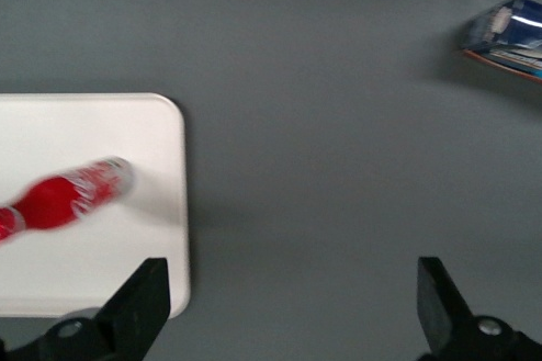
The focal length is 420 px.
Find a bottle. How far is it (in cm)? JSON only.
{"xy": [60, 199], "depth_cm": 38.0}
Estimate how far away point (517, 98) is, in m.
0.48
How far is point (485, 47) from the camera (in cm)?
41.0
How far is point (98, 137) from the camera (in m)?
0.50
